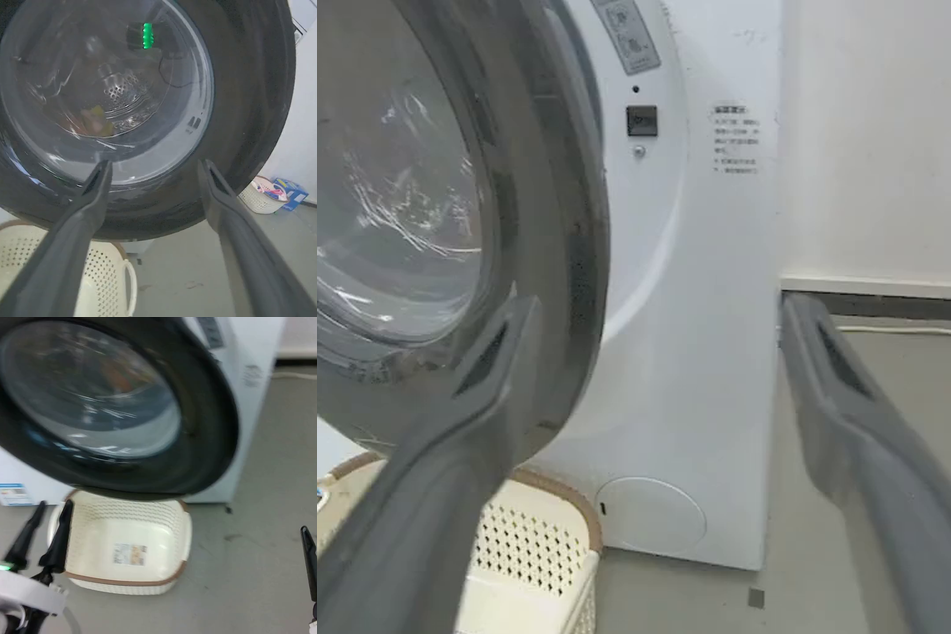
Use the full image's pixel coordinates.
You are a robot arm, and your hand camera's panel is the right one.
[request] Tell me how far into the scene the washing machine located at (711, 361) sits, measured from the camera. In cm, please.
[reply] ~49.9 cm
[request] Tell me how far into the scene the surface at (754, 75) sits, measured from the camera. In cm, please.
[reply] ~37.1 cm
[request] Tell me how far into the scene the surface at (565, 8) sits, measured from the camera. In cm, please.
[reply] ~39.7 cm
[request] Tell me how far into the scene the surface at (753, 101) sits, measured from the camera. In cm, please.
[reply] ~37.9 cm
